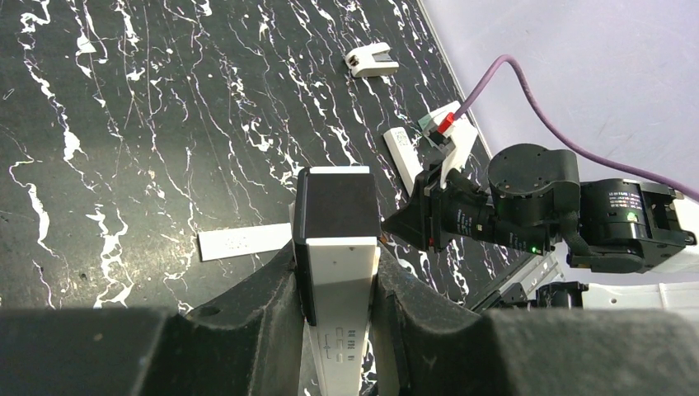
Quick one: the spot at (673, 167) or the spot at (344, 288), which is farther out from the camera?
the spot at (673, 167)
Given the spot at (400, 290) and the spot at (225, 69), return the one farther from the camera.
the spot at (225, 69)
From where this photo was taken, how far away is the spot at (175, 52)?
15.9 in
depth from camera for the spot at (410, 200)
17.0 in
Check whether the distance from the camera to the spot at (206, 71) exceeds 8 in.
yes
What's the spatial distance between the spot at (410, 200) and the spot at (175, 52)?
12.7 in
